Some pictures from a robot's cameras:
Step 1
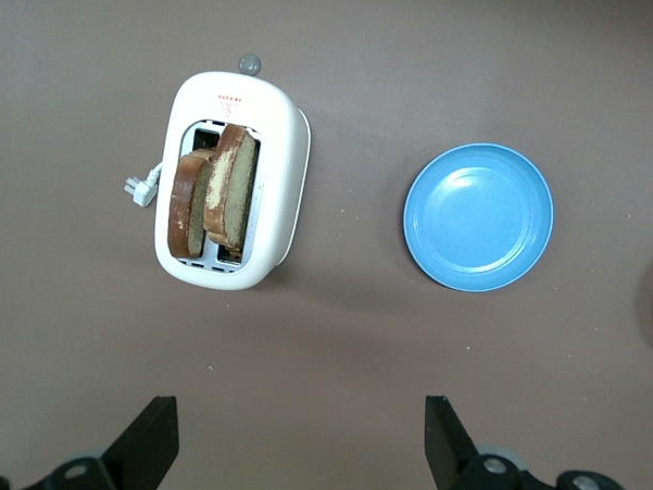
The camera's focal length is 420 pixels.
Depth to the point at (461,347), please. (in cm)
60.7 cm
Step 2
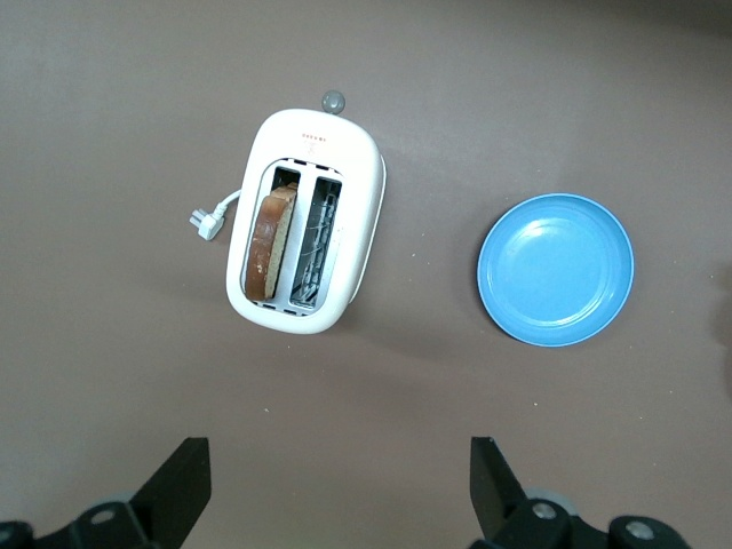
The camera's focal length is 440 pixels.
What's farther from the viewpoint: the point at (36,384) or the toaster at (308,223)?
the point at (36,384)
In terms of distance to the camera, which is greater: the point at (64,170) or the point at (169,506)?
the point at (64,170)
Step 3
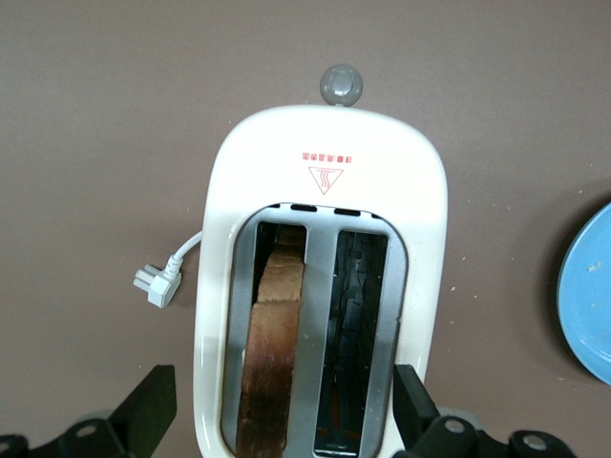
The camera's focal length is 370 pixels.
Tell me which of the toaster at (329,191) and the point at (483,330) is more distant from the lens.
the point at (483,330)
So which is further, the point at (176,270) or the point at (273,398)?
the point at (176,270)
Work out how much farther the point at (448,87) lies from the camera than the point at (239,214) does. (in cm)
13.8 cm
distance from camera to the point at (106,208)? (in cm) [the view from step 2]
60.5 cm
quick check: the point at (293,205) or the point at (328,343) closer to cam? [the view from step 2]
the point at (293,205)
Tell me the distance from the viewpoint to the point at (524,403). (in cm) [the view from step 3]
36.1 cm
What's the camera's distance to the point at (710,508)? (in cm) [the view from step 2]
62.4 cm
